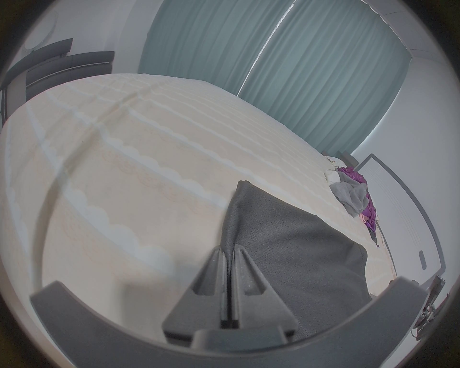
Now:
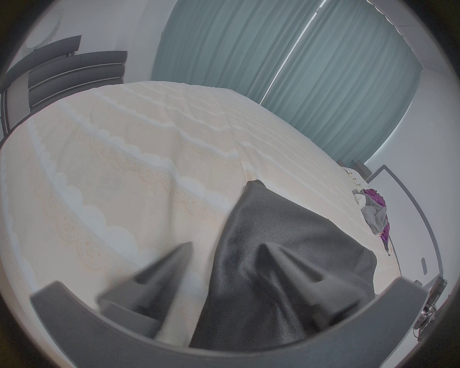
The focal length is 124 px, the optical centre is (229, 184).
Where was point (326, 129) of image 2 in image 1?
[307, 118]
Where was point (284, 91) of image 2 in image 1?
[261, 81]
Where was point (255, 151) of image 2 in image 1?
[154, 102]
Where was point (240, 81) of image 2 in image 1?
[219, 73]
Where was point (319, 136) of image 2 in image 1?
[301, 125]
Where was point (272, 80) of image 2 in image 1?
[249, 71]
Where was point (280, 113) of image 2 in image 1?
[258, 103]
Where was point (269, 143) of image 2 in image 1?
[186, 102]
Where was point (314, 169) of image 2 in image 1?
[250, 130]
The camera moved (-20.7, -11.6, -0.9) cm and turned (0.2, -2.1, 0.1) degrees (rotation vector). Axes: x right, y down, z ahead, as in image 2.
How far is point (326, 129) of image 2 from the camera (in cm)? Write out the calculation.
In image 1: (307, 118)
Lens distortion: too large to triangulate
Depth by eye ~ 119.2 cm
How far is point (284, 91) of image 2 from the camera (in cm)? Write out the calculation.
In image 1: (261, 81)
Lens distortion: too large to triangulate
Depth by eye ~ 109.7 cm
